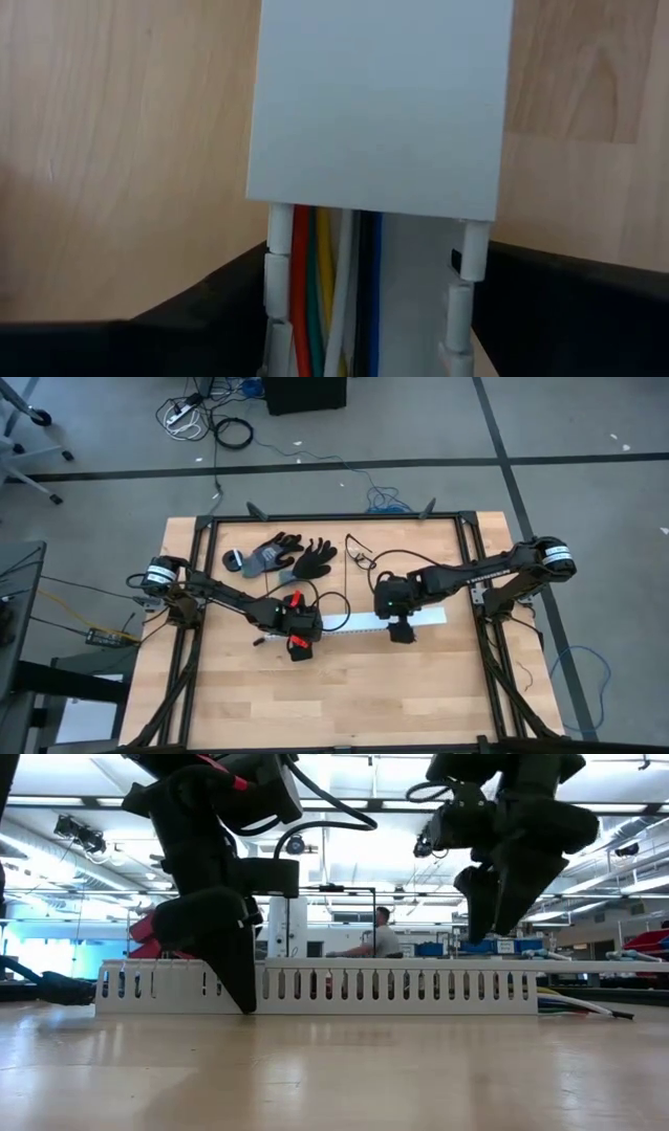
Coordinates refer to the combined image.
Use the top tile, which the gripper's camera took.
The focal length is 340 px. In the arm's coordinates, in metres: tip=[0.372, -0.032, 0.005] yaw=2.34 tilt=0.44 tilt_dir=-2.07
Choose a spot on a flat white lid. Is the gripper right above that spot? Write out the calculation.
Flat white lid: at (381, 99)
Spot straight below the gripper: (368, 251)
Error right in the picture ≈ 0.005 m
Error up in the picture ≈ 0.035 m
Picture right, in the arm's axes = (cos(yaw), sin(yaw)) = (cos(2.34), sin(2.34)) = (-0.696, 0.718)
Picture up, in the arm's axes = (-sin(yaw), cos(yaw)) = (-0.718, -0.696)
Move = error right · picture right + error up · picture up = 0.005 · (-0.696, 0.718) + 0.035 · (-0.718, -0.696) = (-0.029, -0.021) m
Goal = tip + move = (0.372, -0.032) + (-0.029, -0.021) = (0.343, -0.053) m
Length of the move = √((-0.029)² + (-0.021)²) = 0.036 m
Lined up (within 0.02 m)? 0.036 ≥ 0.02, so no
